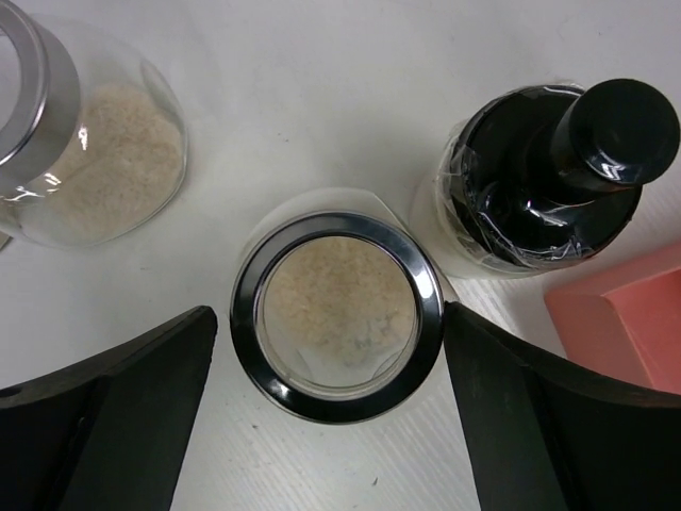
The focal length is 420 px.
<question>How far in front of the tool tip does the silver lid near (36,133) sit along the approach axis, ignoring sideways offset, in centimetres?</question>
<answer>The forward distance from the fingertips along the gripper's pointing direction to the silver lid near (36,133) is 4.4 centimetres.</answer>
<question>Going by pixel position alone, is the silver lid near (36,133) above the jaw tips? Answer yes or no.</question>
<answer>Yes.</answer>
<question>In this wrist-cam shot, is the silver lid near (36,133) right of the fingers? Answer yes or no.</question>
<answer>no</answer>
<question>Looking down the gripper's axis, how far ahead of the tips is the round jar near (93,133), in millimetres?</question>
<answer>Along the gripper's pointing direction, the round jar near (93,133) lies ahead of the fingertips by 72 millimetres.</answer>
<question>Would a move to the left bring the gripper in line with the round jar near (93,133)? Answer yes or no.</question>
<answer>yes</answer>
